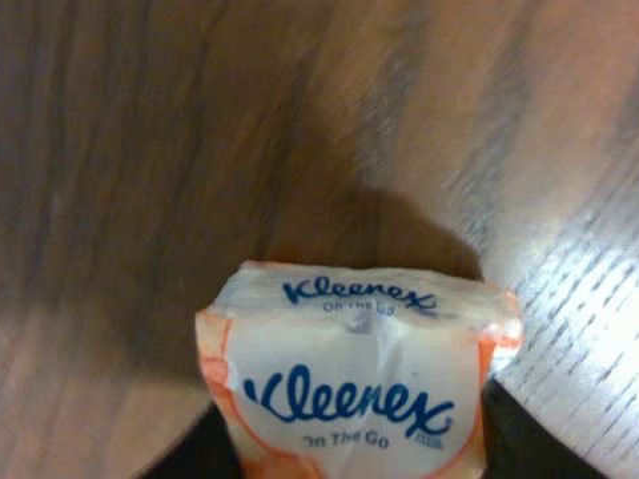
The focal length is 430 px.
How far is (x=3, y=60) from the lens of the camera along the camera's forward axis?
0.257 feet

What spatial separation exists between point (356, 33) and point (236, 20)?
0.020 meters

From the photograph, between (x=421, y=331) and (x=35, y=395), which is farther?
(x=35, y=395)

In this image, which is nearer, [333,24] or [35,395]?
[333,24]

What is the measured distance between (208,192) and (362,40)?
39mm

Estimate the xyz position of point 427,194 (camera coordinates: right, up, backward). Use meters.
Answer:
(0.021, 0.009, -0.082)

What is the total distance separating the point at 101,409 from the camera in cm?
10.3

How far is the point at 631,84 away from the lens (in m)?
0.072

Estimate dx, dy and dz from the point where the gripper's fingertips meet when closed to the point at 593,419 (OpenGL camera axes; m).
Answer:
(0.057, -0.008, -0.002)

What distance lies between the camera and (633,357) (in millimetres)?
90

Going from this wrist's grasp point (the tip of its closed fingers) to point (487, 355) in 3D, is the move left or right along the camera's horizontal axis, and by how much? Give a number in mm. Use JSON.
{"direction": "right", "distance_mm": 20}

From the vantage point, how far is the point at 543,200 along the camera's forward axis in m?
0.080

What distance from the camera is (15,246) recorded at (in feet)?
0.295

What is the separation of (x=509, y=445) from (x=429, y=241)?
0.127 feet

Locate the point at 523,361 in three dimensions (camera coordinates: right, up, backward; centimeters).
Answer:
(4.5, -2.7, -9.2)

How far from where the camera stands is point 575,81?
0.239 ft

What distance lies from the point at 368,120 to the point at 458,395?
0.049 meters

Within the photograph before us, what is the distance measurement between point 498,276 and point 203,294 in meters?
0.061

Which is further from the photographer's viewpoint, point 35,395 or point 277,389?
point 35,395

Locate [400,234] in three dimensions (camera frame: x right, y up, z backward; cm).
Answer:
(1.6, 0.1, -8.4)

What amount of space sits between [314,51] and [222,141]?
0.023m

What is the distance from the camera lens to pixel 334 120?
0.078 m

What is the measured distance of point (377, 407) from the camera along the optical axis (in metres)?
0.065

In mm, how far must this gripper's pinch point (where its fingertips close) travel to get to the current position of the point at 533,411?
43
